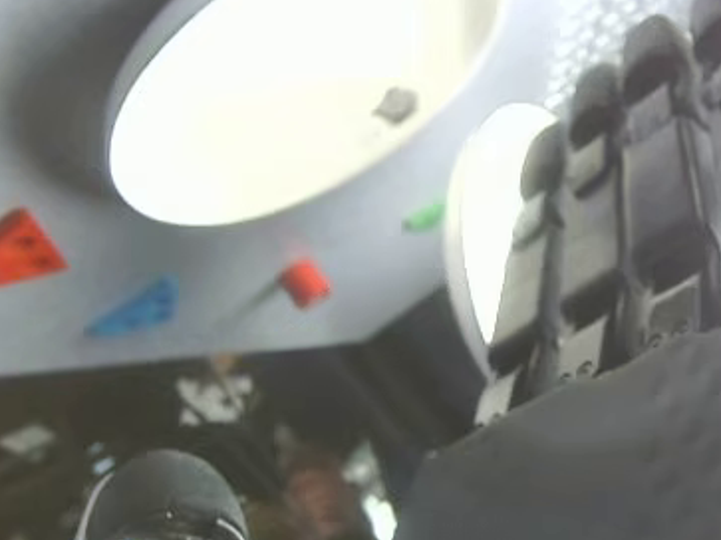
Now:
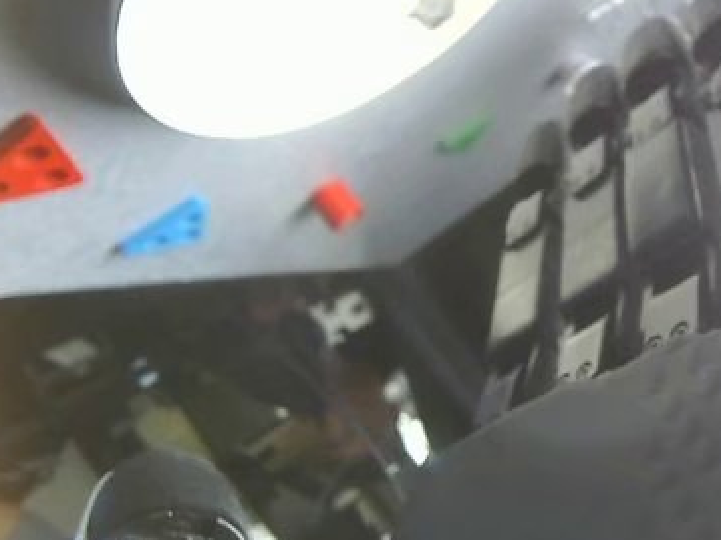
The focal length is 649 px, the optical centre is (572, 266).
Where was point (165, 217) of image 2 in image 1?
[137, 299]
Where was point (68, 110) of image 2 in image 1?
[57, 204]
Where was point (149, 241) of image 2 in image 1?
[120, 322]
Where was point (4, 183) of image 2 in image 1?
out of view
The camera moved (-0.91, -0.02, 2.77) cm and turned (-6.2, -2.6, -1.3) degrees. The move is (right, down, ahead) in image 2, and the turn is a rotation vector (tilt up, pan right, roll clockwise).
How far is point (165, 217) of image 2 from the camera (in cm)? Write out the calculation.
Same point in image 1: (137, 299)
Lens distortion: small
Without the rotation = (137, 299) rotated by (6.2, 2.6, 1.3) degrees = (178, 219)
Parallax in x = 178 - 165 = 13 px
Pixels from centre = 178 - 572 = -394 px
Depth = (focal length × move right - pixels from centre × move ahead) / parallax = (649 × (-0.91) - (-394) × 2.77) / 13 = (-590.59 - (-1091.38)) / 13 = 500.79 / 13 = 38.5 cm
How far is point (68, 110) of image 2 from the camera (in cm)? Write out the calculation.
Same point in image 1: (57, 204)
Lens distortion: small
Without the rotation = (57, 204) rotated by (6.2, 2.6, 1.3) degrees = (97, 124)
Parallax in x = 97 - 68 = 29 px
Pixels from centre = 97 - 572 = -475 px
Depth = (focal length × move right - pixels from centre × move ahead) / parallax = (649 × (-0.91) - (-475) × 2.77) / 29 = (-590.59 - (-1315.75)) / 29 = 725.16 / 29 = 25.0 cm
